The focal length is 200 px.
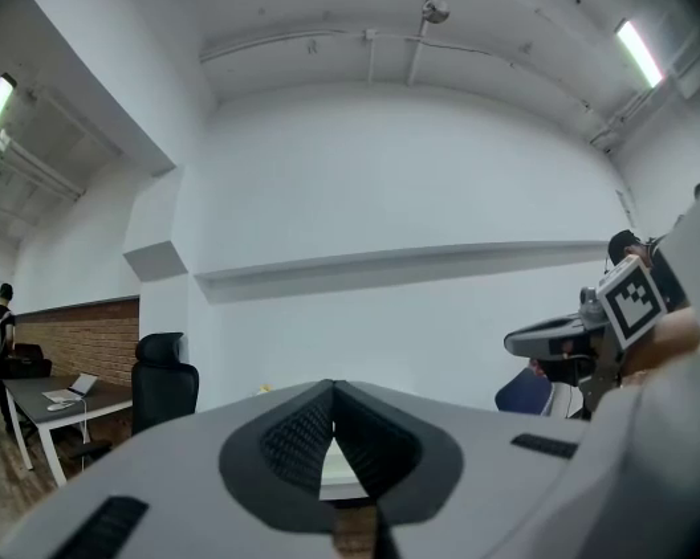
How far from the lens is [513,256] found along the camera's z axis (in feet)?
3.920

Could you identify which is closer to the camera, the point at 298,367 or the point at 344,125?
the point at 298,367

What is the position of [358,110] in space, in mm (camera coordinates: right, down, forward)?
(88, -1208, 1197)

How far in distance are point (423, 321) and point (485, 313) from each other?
42.0 centimetres

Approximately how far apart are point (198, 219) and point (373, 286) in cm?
108.6

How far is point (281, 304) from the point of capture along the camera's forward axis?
3.409ft

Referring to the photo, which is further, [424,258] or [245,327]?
[424,258]

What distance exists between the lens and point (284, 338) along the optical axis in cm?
100.0

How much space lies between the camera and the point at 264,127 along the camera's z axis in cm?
112.9

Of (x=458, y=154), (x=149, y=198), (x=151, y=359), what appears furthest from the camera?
(x=458, y=154)

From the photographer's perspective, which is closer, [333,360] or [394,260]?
[333,360]

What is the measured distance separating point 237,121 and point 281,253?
1208 millimetres

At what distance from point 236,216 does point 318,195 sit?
18.39 inches

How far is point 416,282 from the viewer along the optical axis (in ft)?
3.639

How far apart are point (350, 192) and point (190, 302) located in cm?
103.0

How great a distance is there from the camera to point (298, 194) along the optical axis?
3.325ft

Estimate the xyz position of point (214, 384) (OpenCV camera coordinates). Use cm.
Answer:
(-76.1, 60.3, 90.0)

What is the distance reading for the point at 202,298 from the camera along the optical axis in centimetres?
93.9

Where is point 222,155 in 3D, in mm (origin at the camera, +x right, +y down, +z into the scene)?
(-836, -849, 1063)

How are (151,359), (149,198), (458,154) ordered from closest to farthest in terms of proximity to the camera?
(151,359)
(149,198)
(458,154)

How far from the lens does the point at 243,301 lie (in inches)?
40.45

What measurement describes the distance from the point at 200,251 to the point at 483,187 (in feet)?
5.641

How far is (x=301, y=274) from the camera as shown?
3.543 ft
